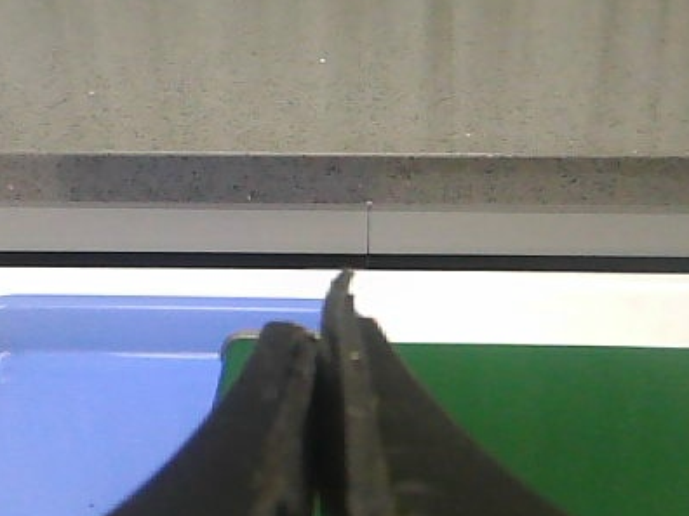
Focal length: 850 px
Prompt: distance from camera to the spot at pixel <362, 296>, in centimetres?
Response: Approximately 60.3 centimetres

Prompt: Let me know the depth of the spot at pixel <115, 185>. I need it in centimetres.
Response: Approximately 59.4 centimetres

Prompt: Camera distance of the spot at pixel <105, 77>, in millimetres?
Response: Approximately 708 millimetres

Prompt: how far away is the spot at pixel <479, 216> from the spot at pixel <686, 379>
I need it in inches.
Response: Approximately 8.3 inches

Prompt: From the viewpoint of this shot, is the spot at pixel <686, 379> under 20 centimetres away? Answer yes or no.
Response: No

